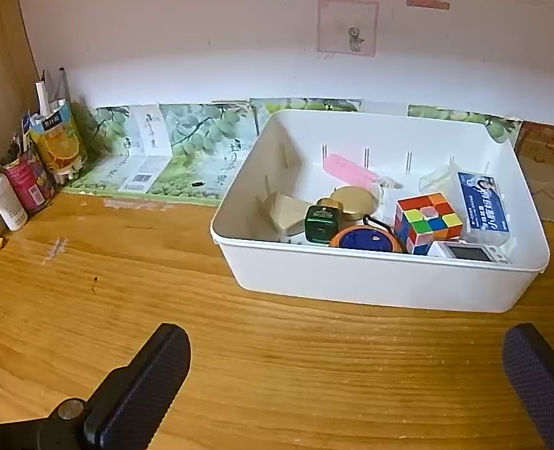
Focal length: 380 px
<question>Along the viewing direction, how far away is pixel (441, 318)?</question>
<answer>0.337 m.</answer>
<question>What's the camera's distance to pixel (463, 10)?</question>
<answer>0.341 m.</answer>
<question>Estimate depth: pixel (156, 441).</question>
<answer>0.286 m.</answer>
